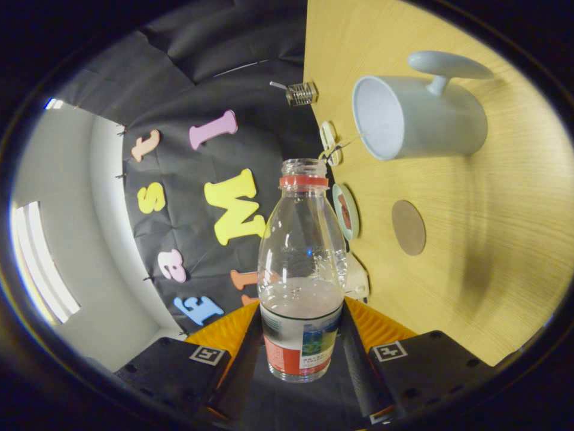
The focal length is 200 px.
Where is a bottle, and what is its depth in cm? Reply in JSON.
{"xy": [302, 250], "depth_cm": 10.0}
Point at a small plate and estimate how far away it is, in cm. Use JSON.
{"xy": [344, 204], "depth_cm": 59.6}
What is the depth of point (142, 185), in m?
1.026
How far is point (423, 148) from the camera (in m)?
0.098
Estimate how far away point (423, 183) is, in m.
0.215
